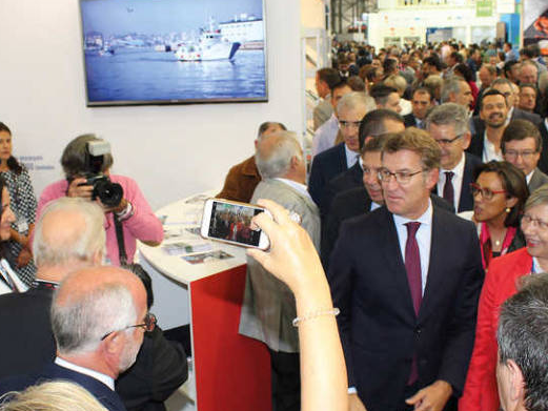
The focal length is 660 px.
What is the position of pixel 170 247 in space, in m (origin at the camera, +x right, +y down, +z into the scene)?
(-0.65, 0.26, 4.09)

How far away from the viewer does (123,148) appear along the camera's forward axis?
578cm

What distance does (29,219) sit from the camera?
4.03 metres

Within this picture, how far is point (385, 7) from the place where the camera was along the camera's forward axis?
30986mm

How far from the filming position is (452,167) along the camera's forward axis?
3.75m

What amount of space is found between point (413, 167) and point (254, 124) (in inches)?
126

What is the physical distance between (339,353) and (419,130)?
5.64 feet

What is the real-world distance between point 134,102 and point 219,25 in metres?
0.99

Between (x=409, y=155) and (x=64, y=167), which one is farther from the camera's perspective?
(x=64, y=167)

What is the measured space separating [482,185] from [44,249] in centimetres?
203

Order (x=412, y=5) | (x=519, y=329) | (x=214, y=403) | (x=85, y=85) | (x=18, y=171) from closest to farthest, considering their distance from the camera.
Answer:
(x=519, y=329) → (x=214, y=403) → (x=18, y=171) → (x=85, y=85) → (x=412, y=5)

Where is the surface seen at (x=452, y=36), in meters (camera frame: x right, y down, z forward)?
(7.20, -6.83, 27.17)

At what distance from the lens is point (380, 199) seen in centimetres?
305

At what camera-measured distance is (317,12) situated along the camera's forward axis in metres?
8.04

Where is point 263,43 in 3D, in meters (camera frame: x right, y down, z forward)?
(-0.09, -1.31, 5.35)

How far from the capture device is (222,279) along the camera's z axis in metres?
3.32

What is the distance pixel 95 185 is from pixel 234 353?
1.13 m

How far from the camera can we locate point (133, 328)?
1.61 m

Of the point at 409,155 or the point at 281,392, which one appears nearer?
the point at 409,155

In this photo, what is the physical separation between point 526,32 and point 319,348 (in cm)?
1008

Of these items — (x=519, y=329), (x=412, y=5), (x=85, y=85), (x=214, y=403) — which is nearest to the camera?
(x=519, y=329)

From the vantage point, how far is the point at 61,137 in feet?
19.1

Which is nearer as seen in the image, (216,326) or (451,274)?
(451,274)
